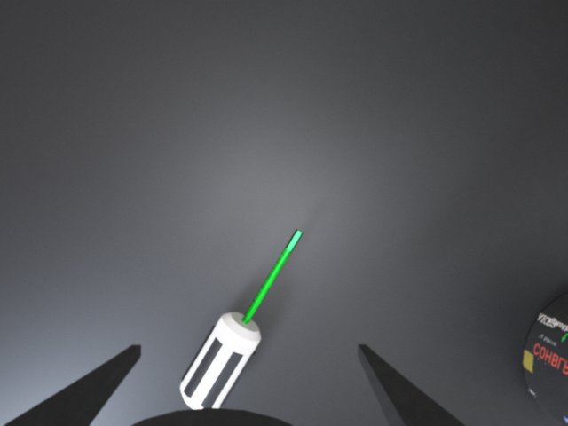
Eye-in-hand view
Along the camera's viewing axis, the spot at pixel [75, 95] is 17.5 cm out.
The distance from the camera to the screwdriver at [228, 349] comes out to 16.0 cm.
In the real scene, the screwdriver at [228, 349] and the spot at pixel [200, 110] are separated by 11.1 cm, point to point.
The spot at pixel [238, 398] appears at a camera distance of 18.4 cm.
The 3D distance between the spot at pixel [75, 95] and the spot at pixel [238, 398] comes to 16.7 cm.
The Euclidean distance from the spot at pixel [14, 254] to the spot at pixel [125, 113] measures 8.8 cm.
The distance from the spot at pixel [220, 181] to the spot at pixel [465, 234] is 12.3 cm.
